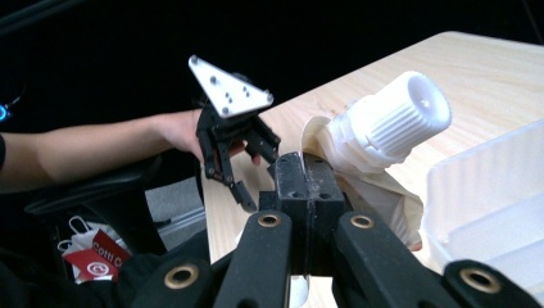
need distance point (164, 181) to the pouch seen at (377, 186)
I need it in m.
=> 1.382 m
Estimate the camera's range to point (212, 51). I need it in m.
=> 1.027 m
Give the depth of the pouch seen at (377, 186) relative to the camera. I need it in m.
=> 0.114 m
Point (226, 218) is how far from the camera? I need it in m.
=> 0.382 m
